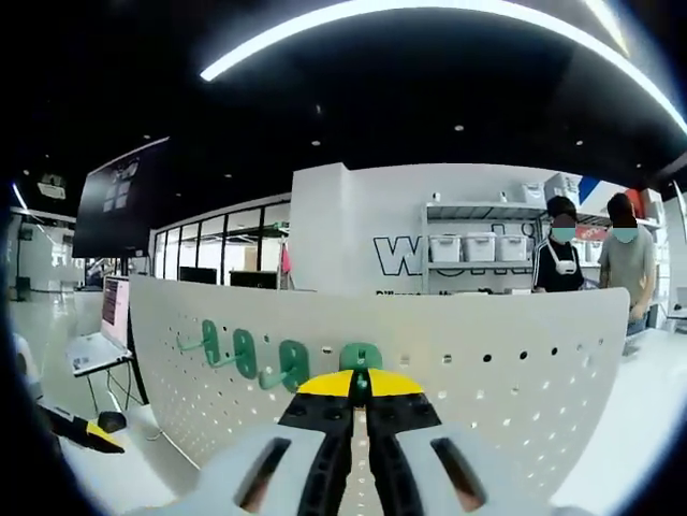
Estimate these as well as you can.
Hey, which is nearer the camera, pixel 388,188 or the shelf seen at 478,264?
The shelf seen at 478,264.

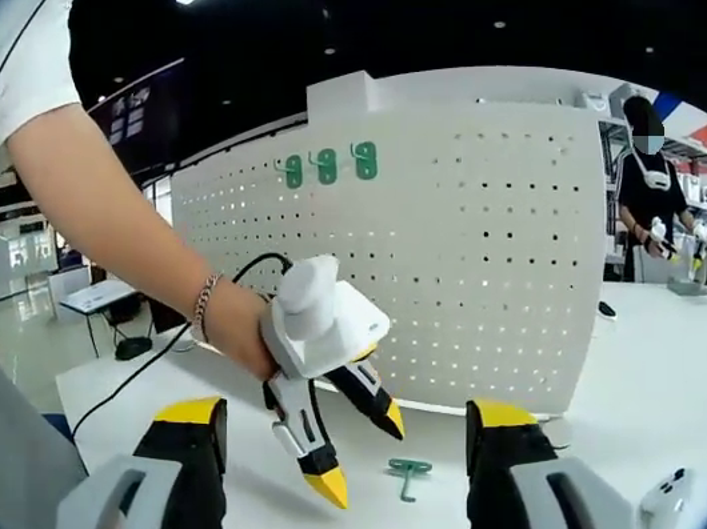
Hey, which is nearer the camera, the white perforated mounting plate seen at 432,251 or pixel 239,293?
Pixel 239,293.

